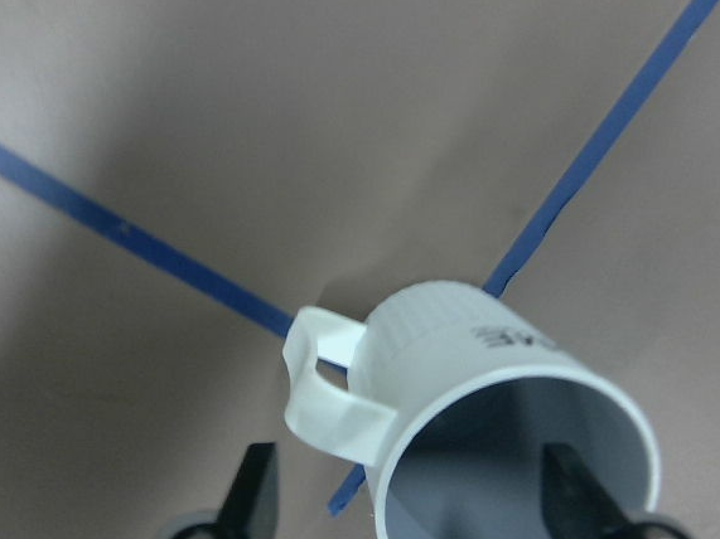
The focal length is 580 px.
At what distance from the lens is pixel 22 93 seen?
0.208 metres

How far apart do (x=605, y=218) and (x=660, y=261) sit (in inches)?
1.37

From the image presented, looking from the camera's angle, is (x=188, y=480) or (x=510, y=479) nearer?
(x=510, y=479)

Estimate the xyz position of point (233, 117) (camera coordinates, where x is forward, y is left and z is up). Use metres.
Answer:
(0.220, 0.048, 0.057)

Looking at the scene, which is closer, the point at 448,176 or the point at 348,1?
the point at 348,1

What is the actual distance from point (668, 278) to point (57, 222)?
0.259m

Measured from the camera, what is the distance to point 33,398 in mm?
237

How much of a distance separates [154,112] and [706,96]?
22.5 centimetres

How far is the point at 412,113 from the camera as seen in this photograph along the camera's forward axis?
0.753ft

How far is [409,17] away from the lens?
22.0 cm

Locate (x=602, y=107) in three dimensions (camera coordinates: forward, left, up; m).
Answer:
(0.240, -0.100, 0.067)

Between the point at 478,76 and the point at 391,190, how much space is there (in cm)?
5.6

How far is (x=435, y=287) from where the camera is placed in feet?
0.789

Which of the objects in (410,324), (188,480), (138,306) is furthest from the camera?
(188,480)

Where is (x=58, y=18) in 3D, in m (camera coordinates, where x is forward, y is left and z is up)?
(0.204, 0.106, 0.088)

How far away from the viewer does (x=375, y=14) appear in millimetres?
218

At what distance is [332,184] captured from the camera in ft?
0.761

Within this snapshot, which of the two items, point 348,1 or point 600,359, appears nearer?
point 348,1

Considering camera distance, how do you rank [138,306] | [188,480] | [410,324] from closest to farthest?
[410,324], [138,306], [188,480]

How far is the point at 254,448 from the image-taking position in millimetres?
148

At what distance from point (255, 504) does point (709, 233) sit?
23.6cm

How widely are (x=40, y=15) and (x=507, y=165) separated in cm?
18.2

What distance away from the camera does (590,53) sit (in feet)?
0.765
